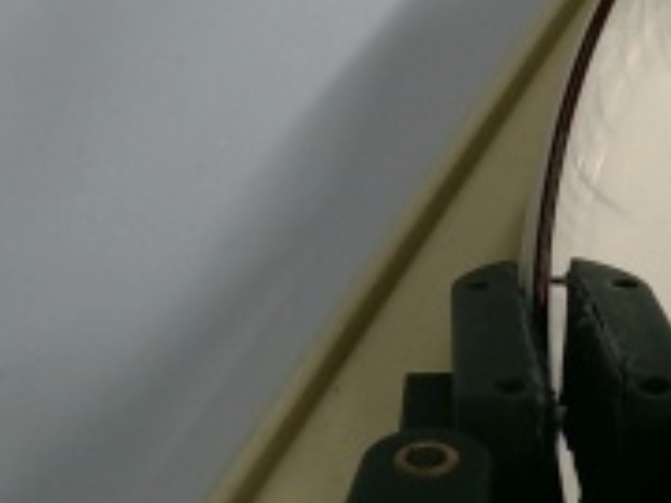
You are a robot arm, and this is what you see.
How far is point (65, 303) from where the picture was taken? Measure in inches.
5.5 in
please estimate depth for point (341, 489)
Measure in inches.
5.4 in
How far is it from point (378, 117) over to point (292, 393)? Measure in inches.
2.1 in
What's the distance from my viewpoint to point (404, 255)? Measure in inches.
5.7 in
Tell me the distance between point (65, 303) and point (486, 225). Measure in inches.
2.9 in
